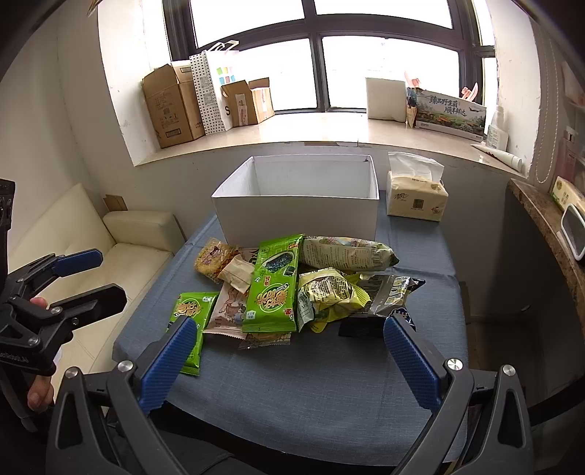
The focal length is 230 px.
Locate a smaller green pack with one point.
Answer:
(190, 314)

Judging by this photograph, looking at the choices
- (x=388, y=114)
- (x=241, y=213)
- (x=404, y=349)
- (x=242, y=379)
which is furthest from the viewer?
(x=388, y=114)

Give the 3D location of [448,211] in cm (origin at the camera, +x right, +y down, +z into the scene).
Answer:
(46.3, -11.8, 52.2)

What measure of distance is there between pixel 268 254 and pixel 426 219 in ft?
1.221

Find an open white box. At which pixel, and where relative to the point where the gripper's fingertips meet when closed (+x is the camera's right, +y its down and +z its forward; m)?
(300,216), offset (0.018, -0.097, 0.241)

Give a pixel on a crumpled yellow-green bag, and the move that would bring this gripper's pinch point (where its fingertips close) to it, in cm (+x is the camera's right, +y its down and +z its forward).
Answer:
[325,292], offset (4.4, 1.2, 13.8)

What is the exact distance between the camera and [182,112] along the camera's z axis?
2.406 feet

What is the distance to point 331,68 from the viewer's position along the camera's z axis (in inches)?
30.56

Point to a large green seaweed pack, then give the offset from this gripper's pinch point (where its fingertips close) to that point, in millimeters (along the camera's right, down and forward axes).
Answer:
(274, 283), offset (-20, 6, 172)

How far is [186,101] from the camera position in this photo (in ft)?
2.319

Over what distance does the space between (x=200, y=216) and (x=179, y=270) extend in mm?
492

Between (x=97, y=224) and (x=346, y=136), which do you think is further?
(x=97, y=224)

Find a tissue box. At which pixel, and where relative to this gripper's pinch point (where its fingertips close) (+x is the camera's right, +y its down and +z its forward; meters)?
(417, 199), offset (0.274, -0.150, 0.286)

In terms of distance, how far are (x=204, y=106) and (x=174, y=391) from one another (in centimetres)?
99.4

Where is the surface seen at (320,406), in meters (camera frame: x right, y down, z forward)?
(0.039, 0.185, 0.223)

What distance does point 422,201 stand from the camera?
413 millimetres

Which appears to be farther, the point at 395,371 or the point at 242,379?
the point at 242,379

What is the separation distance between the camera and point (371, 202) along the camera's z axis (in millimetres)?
321

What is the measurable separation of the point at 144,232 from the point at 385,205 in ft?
3.292

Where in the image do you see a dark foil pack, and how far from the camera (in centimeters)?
(391,292), 26.9 centimeters

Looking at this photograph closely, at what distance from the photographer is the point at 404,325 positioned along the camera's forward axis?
3.65 inches

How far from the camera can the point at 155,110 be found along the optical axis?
74.0 cm

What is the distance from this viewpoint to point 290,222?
0.385 metres
